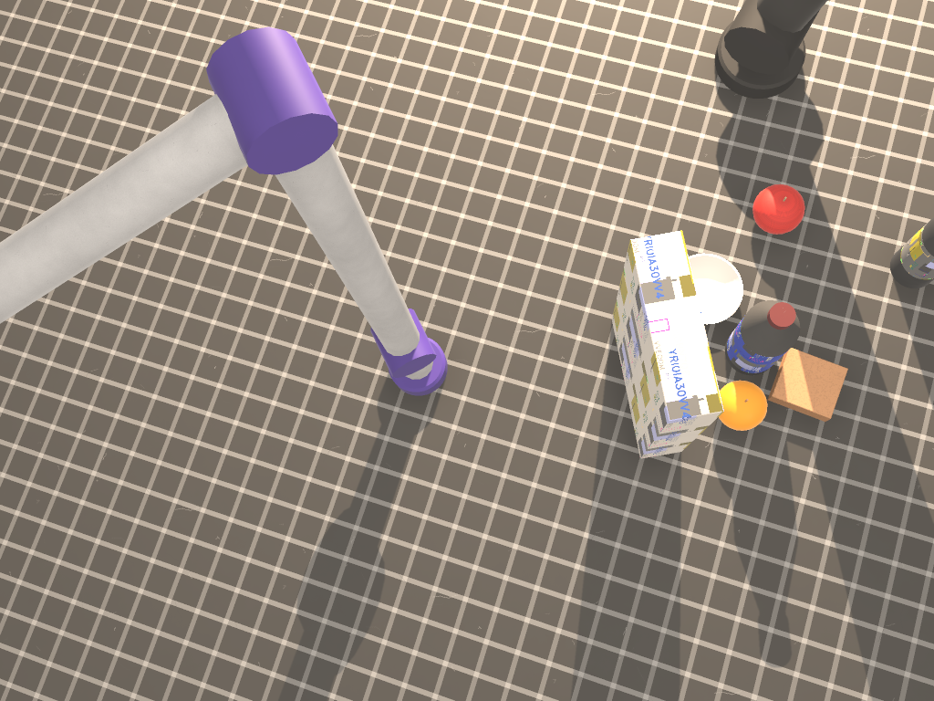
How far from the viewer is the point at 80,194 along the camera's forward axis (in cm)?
61.4

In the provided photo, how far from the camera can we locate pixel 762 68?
4.215 feet

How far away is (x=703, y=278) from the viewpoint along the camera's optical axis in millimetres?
1293

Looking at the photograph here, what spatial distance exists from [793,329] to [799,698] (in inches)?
18.19

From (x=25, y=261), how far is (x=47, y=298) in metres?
0.81

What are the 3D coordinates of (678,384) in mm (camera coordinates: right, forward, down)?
(214, 945, 35)

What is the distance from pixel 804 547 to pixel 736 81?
65.0 centimetres

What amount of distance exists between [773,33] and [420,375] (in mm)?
642

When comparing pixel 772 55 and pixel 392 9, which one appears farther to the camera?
pixel 392 9

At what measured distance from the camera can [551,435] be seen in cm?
126.6

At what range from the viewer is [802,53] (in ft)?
4.35

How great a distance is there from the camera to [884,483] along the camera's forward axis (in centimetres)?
121.3

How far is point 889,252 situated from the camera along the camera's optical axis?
1283mm

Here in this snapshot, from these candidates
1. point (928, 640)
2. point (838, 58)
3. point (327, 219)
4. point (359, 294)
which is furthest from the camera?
point (838, 58)

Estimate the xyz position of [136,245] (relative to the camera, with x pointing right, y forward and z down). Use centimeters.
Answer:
(-49.2, 138.7, -15.5)

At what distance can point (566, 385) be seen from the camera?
50.40 inches

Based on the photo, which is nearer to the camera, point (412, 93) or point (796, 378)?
point (796, 378)

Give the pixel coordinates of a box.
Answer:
[807,384]
